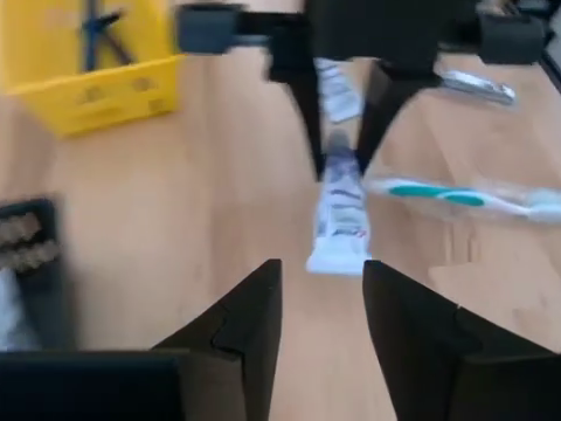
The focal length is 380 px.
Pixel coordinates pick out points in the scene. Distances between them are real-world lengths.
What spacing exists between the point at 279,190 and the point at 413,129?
130mm

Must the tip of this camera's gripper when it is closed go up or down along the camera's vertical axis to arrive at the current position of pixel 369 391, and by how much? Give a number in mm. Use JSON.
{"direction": "down", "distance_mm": 80}

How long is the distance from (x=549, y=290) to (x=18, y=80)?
14.86 inches

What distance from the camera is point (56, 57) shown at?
32.0 cm

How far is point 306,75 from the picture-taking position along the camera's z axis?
0.630ft

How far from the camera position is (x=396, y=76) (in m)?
0.19

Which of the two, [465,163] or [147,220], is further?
[465,163]

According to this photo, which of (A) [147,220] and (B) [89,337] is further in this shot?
(A) [147,220]

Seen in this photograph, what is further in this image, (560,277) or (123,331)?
(560,277)

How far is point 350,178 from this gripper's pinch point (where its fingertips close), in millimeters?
118

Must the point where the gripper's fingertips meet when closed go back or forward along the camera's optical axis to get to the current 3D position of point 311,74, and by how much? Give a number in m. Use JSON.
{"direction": "forward", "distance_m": 0.083}

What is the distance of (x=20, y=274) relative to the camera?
0.22m

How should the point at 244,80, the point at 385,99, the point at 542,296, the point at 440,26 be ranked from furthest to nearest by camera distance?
the point at 244,80 > the point at 542,296 > the point at 385,99 > the point at 440,26

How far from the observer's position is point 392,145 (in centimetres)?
30.2

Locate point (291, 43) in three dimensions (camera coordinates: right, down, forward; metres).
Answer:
(0.006, -0.082, 0.188)

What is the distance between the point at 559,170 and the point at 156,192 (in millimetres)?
318

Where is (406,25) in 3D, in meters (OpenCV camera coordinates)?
(0.047, -0.069, 0.140)

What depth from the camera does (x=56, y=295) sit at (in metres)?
0.22

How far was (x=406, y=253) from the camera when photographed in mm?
253

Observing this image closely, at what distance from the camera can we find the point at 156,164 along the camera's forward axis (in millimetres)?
276

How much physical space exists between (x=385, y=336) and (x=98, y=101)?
253 millimetres

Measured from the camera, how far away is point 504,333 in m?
0.06

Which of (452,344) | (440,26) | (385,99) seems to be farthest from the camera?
(385,99)

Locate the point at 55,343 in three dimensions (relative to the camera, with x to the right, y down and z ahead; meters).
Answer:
(-0.122, 0.072, 0.206)

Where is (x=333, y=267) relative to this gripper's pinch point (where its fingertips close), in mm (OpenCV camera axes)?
(15, 10, 88)

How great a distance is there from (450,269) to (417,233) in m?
0.03

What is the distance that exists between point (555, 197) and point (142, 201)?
0.31 metres
